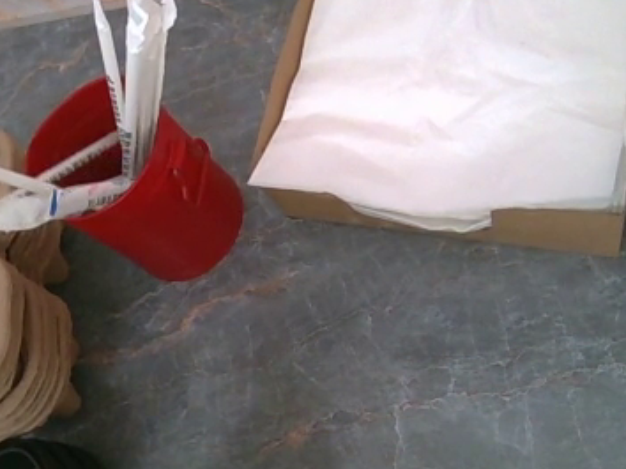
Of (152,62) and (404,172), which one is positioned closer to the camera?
(152,62)

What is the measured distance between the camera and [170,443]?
439 millimetres

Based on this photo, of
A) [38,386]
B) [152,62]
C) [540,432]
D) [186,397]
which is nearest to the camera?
[152,62]

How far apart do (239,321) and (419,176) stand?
151 mm

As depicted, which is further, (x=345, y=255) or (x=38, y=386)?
(x=345, y=255)

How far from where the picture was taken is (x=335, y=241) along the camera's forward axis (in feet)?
1.490

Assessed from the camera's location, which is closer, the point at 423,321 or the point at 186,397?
the point at 423,321

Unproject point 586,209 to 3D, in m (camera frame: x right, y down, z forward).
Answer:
(0.129, -0.011, 0.347)

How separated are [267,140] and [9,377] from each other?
21.2 centimetres

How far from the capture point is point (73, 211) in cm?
32.7

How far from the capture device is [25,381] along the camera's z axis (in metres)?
0.394

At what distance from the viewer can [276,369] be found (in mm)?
434

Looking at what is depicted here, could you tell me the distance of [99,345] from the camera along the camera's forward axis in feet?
1.598

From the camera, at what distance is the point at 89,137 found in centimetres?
44.7

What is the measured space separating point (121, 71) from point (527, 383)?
27.1 centimetres

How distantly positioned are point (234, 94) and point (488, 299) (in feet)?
0.813

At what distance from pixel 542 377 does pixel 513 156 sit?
0.119m

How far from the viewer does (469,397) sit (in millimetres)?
390

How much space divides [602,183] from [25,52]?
0.523 metres

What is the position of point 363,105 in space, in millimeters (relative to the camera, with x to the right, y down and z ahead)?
(30, -78, 435)

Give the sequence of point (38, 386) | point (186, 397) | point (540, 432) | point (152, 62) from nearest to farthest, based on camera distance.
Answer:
point (152, 62) → point (540, 432) → point (38, 386) → point (186, 397)

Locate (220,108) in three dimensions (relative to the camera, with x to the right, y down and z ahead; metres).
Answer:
(-0.071, -0.095, 0.531)

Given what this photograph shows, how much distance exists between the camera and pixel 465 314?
0.408 meters
